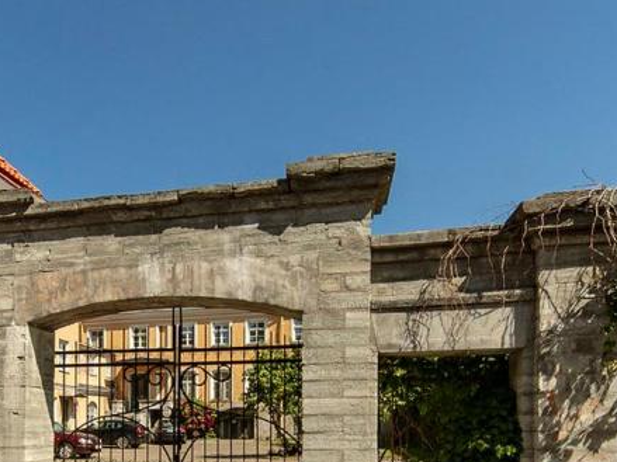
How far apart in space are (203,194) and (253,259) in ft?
3.02

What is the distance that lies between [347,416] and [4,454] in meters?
4.03

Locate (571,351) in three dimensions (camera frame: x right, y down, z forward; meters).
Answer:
(2.46, 1.21, 7.54)

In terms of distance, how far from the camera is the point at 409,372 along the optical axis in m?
8.18

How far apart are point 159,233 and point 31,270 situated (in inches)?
65.6

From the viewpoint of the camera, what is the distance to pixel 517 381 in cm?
786

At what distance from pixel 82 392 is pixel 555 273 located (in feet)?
56.5

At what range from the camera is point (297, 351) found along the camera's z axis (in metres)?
8.71

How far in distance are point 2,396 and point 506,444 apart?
561 centimetres

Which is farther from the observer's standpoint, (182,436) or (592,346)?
(182,436)

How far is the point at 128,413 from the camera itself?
890cm

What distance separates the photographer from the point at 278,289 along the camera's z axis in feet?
25.6

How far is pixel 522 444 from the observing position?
7.66 metres

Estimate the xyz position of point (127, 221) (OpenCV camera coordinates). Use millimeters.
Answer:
(-2123, -123, 8139)

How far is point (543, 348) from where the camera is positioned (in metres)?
7.54

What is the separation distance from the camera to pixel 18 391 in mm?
7873

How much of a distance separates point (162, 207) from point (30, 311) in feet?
6.72

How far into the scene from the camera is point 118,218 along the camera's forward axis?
8.14 m

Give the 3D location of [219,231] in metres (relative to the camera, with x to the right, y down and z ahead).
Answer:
(-1.02, 0.01, 8.01)
